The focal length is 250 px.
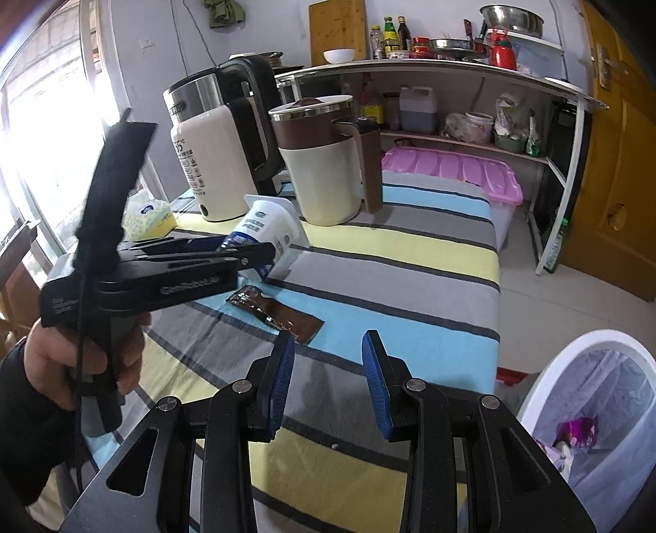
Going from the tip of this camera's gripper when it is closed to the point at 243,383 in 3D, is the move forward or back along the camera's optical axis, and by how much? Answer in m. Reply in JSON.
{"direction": "back", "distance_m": 0.050}

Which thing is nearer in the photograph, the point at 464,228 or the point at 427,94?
the point at 464,228

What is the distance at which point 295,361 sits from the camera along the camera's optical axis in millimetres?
168

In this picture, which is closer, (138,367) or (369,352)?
(369,352)

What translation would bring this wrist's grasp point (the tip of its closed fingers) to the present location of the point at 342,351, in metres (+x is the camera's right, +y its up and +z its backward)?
(0.010, -0.016, -0.039)

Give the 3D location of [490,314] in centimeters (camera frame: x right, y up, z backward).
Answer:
(12.7, -3.0, -16.3)

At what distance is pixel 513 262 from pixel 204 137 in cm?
109.7

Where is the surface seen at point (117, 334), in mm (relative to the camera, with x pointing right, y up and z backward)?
(-116, -33, -101)

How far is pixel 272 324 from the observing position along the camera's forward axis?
19.0 cm

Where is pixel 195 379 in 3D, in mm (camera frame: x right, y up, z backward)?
(-102, -81, -166)

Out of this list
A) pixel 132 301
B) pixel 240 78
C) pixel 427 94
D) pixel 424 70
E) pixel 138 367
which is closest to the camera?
pixel 132 301

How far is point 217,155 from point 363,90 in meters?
0.94

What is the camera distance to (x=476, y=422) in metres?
0.06

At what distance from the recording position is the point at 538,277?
74.6 cm

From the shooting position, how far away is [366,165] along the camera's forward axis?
0.20m

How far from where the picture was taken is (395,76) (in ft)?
2.74

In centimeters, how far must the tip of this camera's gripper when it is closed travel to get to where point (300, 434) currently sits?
6.2

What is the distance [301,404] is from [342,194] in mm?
203

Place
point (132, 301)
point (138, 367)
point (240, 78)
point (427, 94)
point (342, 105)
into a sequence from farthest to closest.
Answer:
point (427, 94) → point (240, 78) → point (342, 105) → point (138, 367) → point (132, 301)

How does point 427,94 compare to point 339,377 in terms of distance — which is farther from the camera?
point 427,94

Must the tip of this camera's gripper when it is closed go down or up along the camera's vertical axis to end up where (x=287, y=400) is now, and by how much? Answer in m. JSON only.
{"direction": "down", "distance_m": 0.044}

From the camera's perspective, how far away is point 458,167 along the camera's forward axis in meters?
0.78

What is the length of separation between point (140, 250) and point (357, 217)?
0.741 feet

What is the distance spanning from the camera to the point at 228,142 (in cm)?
27.4

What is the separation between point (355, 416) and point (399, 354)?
2.00 inches

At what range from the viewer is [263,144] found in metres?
0.31
